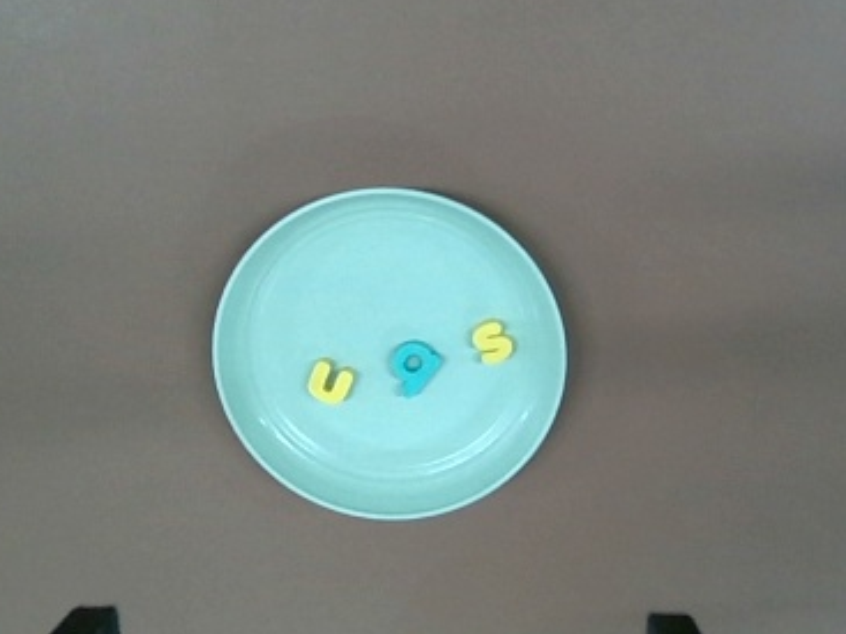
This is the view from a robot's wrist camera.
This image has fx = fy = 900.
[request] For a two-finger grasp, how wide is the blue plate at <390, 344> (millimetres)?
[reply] 200 millimetres
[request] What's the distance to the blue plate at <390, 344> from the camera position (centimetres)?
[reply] 52.2 centimetres
